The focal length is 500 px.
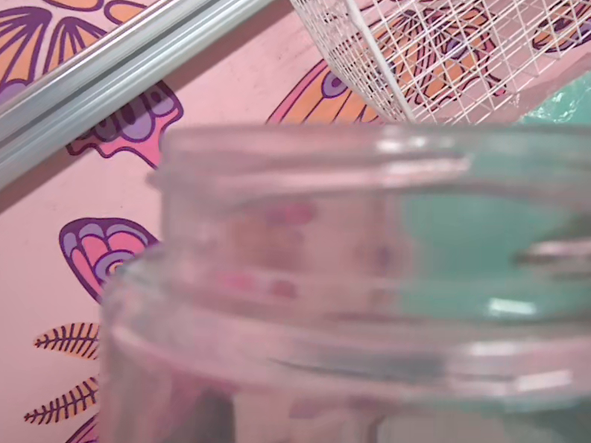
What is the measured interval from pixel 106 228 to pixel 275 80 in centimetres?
14.6

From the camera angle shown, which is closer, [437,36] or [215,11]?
[215,11]

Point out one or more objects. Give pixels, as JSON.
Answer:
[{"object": "empty clear jar", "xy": [437, 302]}]

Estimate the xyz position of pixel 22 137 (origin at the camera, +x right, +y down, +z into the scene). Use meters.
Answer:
(-0.146, -0.047, 0.332)

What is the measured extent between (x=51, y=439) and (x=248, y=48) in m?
0.307

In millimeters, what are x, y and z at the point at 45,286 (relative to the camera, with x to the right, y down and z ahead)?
(-156, 37, 396)

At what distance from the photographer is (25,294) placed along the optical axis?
39.5 cm

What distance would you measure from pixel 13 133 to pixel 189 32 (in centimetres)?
10.8

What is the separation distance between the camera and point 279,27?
0.353 metres

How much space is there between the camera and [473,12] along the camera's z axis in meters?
0.384

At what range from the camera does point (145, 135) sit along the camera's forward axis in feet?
1.202

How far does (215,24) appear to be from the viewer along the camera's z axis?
0.325 meters

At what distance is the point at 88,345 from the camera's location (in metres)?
0.421

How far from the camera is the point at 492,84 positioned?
41.3 cm

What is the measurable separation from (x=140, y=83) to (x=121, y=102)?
0.050 ft

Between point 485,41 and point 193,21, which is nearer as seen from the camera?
point 193,21

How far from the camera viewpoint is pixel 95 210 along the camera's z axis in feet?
1.251
